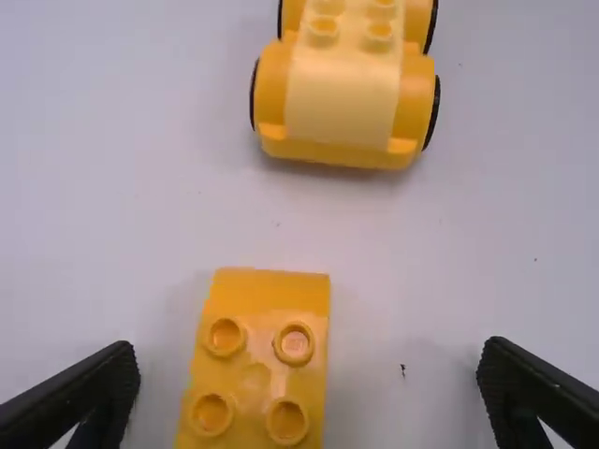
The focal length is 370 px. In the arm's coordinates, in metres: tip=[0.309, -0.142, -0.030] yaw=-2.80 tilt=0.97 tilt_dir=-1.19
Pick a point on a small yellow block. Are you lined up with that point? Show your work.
Small yellow block: at (258, 360)
Going straight down, the gripper lands at: (309, 360)
Gap right in the picture ≈ -0.010 m
Gap up in the picture ≈ -0.003 m
Picture right, in the arm's axes = (cos(yaw), sin(yaw)) = (cos(-2.80), sin(-2.80)) = (-0.942, -0.335)
Picture up, in the arm's axes = (-sin(yaw), cos(yaw)) = (0.335, -0.942)
Move = gap right * picture right + gap up * picture up = -0.010 * (-0.942, -0.335) + (-0.003) * (0.335, -0.942) = (0.008, 0.006) m
Target = tip + move = (0.309, -0.142) + (0.008, 0.006) = (0.317, -0.136) m
Distance to move = sqrt(0.008^2 + 0.006^2) = 0.010 m
Lined up (within 0.02 m)? 0.010 < 0.02, so yes
